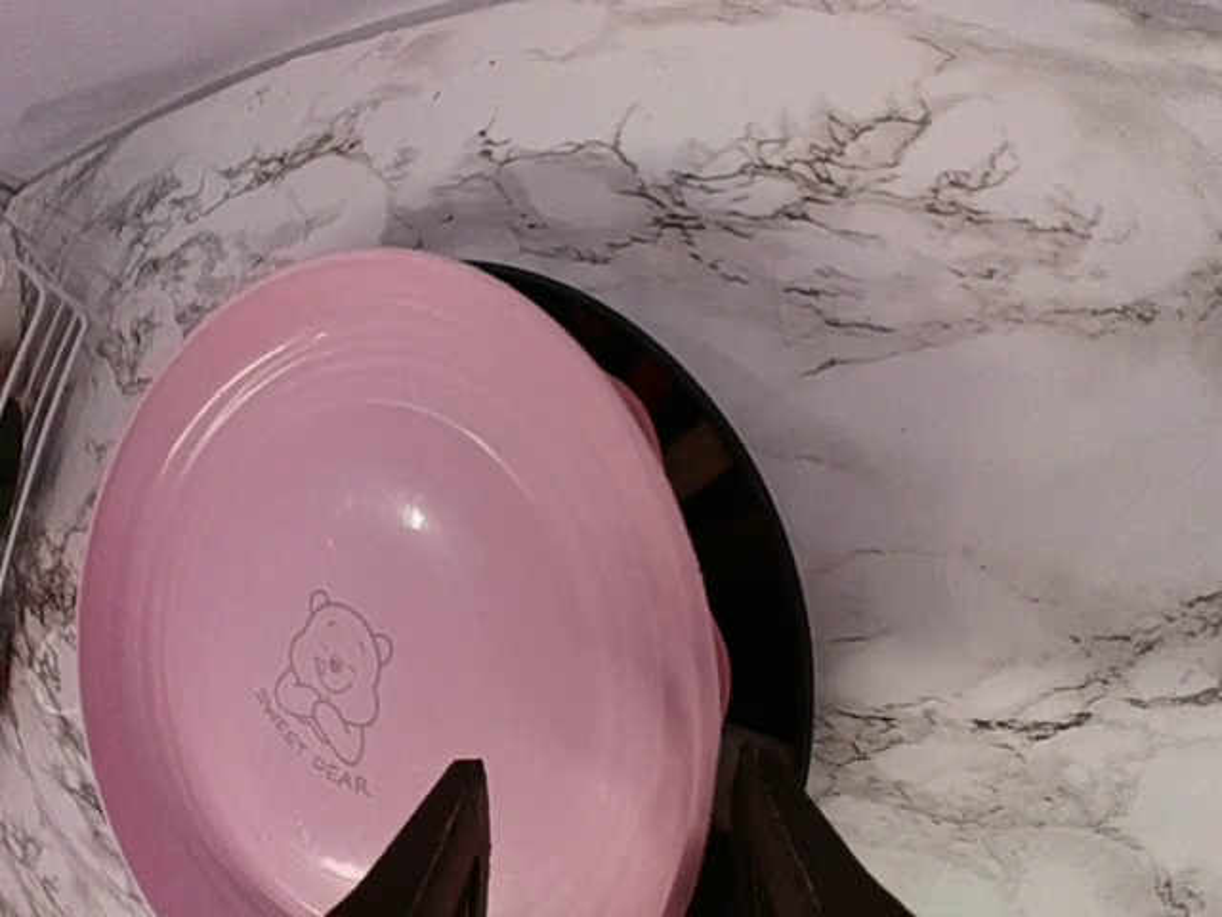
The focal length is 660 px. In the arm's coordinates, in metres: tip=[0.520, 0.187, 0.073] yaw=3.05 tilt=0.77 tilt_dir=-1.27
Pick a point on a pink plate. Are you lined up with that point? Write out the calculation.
Pink plate: pixel (392, 553)
Where the gripper would land if lowered straight down: (639, 761)
Gap right in the picture ≈ -0.060 m
Gap up in the picture ≈ 0.040 m
Picture right, in the arm's axes = (cos(yaw), sin(yaw)) = (cos(3.05), sin(3.05)) = (-0.996, 0.091)
Picture up, in the arm's axes = (-sin(yaw), cos(yaw)) = (-0.091, -0.996)
Move = gap right × picture right + gap up × picture up = -0.060 × (-0.996, 0.091) + 0.040 × (-0.091, -0.996) = (0.056, -0.045) m
Target = tip + move = (0.520, 0.187) + (0.056, -0.045) = (0.576, 0.142) m
Length of the move = √(0.056² + (-0.045)²) = 0.072 m
Lined up (within 0.02 m)? 0.072 ≥ 0.02, so no
